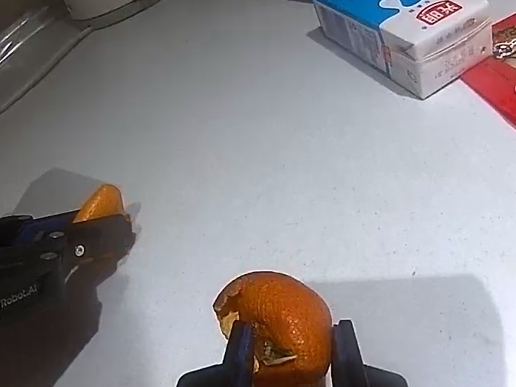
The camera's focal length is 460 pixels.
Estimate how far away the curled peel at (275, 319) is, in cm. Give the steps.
True size ≈ 3.8 cm
Endpoints: (246, 273), (315, 383)
Apparent size = √((315 − 246)² + (383 − 273)²) = 130 px
Depth = focal length × true size ÷ apparent size = 460 × 3.8 ÷ 130 = 13.4 cm
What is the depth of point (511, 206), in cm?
19.5
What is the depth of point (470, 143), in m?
0.222
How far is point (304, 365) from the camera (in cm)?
12.1
